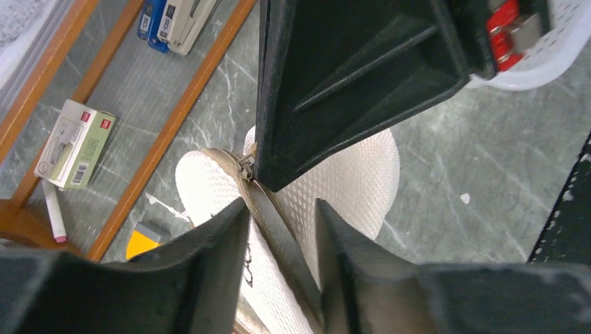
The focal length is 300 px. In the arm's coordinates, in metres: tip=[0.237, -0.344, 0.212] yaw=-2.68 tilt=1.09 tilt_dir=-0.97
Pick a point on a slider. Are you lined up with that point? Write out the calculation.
Slider: pixel (245, 167)
Where the gripper would land if it went straight down: (282, 204)
Offset right in the image ≈ -0.008 m
Offset up in the image ≈ 0.014 m
Image right, in the arm's axes = (cos(yaw), sin(yaw)) = (cos(-2.68), sin(-2.68)) = (-0.895, -0.445)
Image up, in the arm's axes = (-sin(yaw), cos(yaw)) = (0.445, -0.895)
Move = offset right · image right + offset up · image up = -0.008 · (-0.895, -0.445) + 0.014 · (0.445, -0.895) = (0.013, -0.009) m
Goal = tip + move = (0.237, -0.344) + (0.013, -0.009) = (0.250, -0.353) m
Length of the move = √(0.013² + (-0.009)²) = 0.016 m
Lined up (within 0.02 m)? 0.016 < 0.02, so yes
